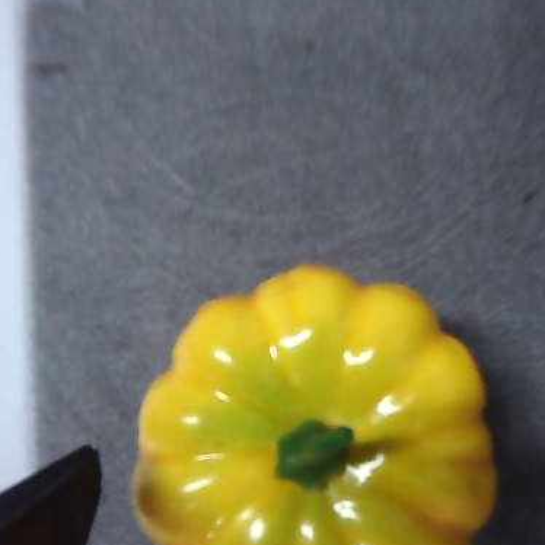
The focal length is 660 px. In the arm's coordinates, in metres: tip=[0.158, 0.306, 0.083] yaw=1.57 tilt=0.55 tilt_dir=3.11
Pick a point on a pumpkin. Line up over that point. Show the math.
Pumpkin: at (249, 542)
Spot straight below the gripper: (331, 466)
Gap right in the picture ≈ -0.014 m
Gap up in the picture ≈ -0.013 m
Picture right, in the arm's axes = (cos(yaw), sin(yaw)) = (cos(1.57), sin(1.57)) = (0.001, 1.000)
Picture up, in the arm's axes = (-sin(yaw), cos(yaw)) = (-1.000, 0.001)
Move = gap right × picture right + gap up × picture up = -0.014 × (0.001, 1.000) + (-0.013) × (-1.000, 0.001) = (0.013, -0.014) m
Goal = tip + move = (0.158, 0.306) + (0.013, -0.014) = (0.171, 0.292) m
Distance to move = √(0.013² + (-0.014)²) = 0.019 m
Lined up before the move (within 0.02 m)? 0.019 < 0.02, so yes
